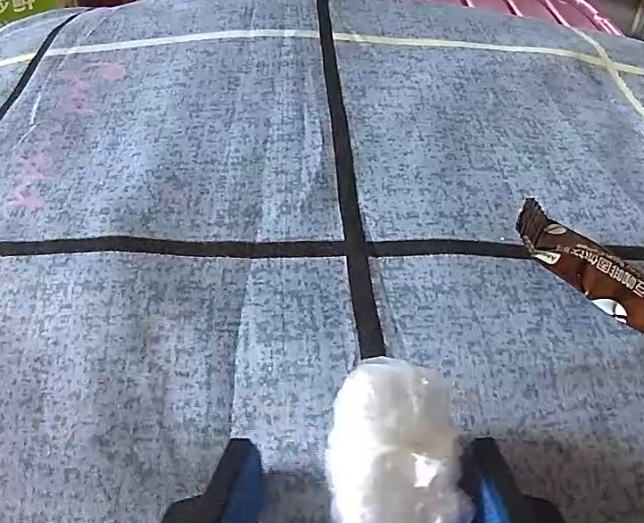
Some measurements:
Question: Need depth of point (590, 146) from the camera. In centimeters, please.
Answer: 21.8 cm

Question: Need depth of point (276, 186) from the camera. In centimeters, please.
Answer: 19.0 cm

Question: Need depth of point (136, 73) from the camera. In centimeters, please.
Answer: 24.7 cm

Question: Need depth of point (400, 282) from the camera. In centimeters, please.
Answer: 16.1 cm

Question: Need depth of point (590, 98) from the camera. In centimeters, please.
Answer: 25.2 cm

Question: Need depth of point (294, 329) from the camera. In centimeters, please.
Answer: 14.7 cm

